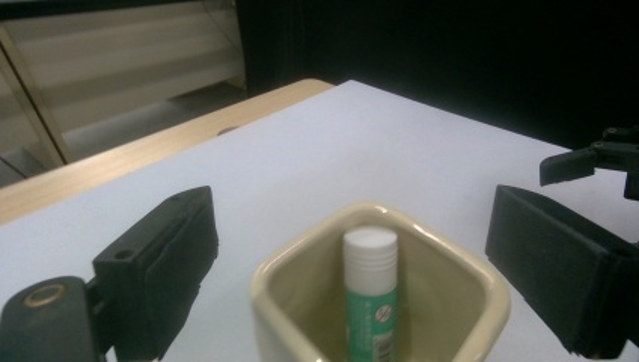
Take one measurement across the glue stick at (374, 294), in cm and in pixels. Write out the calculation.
Physical size ≈ 2.3 cm
Endpoints: (347, 294), (395, 294)
Size in the image = 395 - 347 = 48 px
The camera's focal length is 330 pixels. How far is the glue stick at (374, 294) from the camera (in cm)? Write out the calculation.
Distance = focal length · physical size / size in the image = 330 · 2.3 / 48 = 15.8 cm
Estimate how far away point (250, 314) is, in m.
0.229
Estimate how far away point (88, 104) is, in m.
1.243
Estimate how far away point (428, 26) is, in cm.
78.8
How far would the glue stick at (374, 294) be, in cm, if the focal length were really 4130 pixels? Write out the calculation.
Distance = focal length · physical size / size in the image = 4130 · 2.3 / 48 = 197.9 cm
